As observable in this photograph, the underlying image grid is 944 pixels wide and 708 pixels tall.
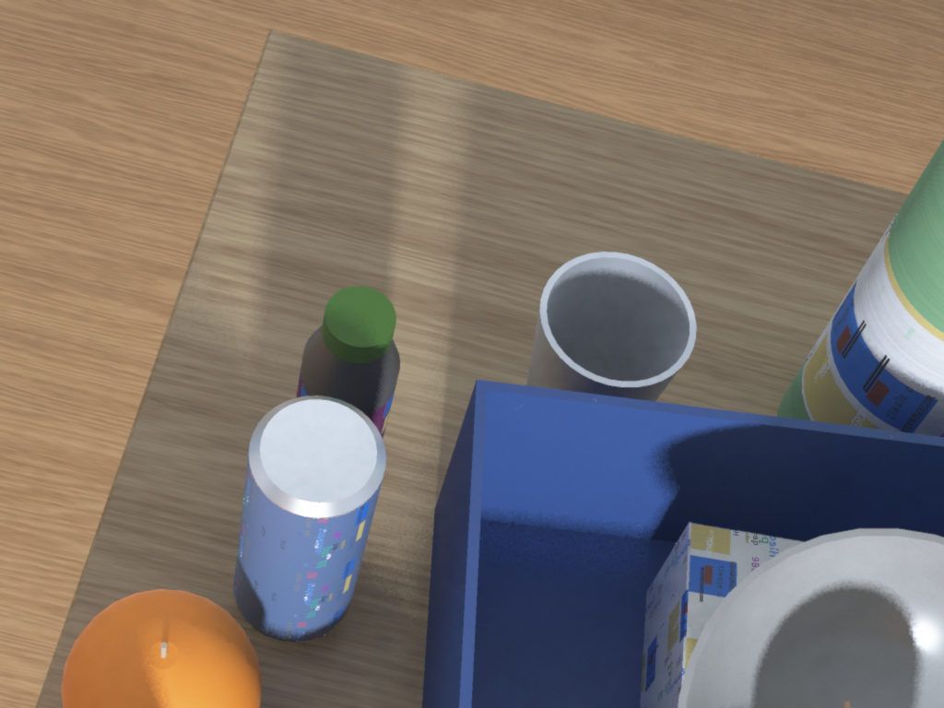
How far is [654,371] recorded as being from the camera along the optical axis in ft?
2.659

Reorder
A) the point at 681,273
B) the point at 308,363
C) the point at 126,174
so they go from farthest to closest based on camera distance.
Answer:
the point at 126,174, the point at 681,273, the point at 308,363

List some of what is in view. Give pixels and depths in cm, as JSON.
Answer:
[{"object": "can", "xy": [306, 516], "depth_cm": 66.7}]

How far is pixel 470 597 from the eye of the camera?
2.202 feet

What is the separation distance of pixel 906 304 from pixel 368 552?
26.4 centimetres

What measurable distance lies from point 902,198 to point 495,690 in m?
0.375

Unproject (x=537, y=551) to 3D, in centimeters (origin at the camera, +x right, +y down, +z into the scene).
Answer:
(3.0, 9.1, 81.7)

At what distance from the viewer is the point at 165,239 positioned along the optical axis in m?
1.810

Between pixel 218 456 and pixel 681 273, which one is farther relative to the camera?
pixel 681 273

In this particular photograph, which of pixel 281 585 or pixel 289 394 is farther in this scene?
pixel 289 394

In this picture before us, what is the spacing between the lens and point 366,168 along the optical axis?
91.9 centimetres

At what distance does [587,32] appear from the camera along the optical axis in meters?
2.051

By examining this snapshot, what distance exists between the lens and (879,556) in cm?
69.2

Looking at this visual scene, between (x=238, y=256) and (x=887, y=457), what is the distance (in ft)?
1.089

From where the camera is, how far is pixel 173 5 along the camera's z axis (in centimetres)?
197.2

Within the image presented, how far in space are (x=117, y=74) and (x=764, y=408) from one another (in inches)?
47.34

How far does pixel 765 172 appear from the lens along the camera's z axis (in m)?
0.961

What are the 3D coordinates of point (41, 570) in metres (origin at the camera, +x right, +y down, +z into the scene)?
(-0.390, 0.196, 1.604)
